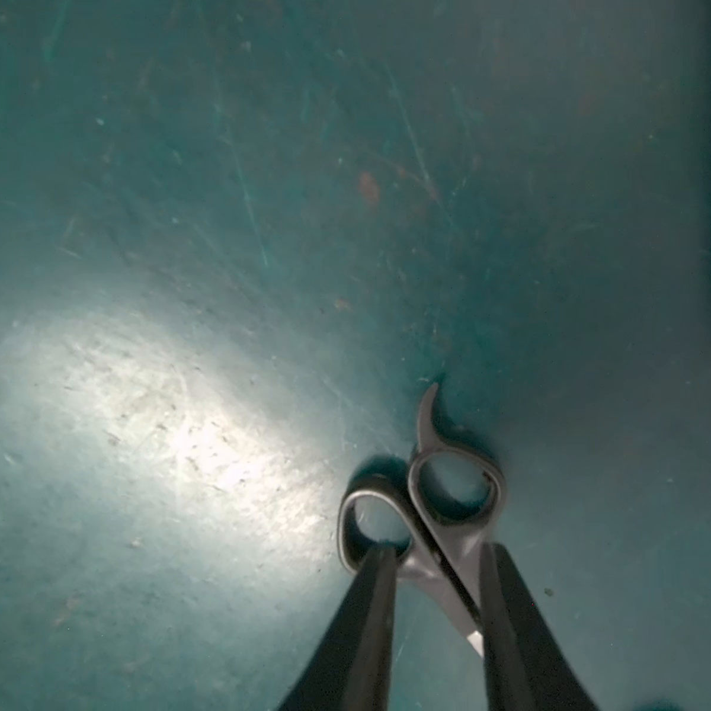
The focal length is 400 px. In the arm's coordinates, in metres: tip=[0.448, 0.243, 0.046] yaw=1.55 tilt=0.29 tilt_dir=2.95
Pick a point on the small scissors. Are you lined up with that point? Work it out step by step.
Small scissors: at (452, 545)
Going straight down, the gripper lands at: (414, 514)
Error right in the image ≈ 0.011 m
Error up in the image ≈ -0.010 m
Image right, in the arm's axes = (cos(yaw), sin(yaw)) = (cos(1.55), sin(1.55)) = (0.021, 1.000)
Image up, in the arm's axes = (-sin(yaw), cos(yaw)) = (-1.000, 0.021)
Move = error right × image right + error up × image up = 0.011 × (0.021, 1.000) + (-0.010) × (-1.000, 0.021) = (0.010, 0.011) m
Goal = tip + move = (0.448, 0.243) + (0.010, 0.011) = (0.458, 0.254) m
Length of the move = √(0.010² + 0.011²) = 0.015 m
Lined up (within 0.02 m)? 0.015 < 0.02, so yes
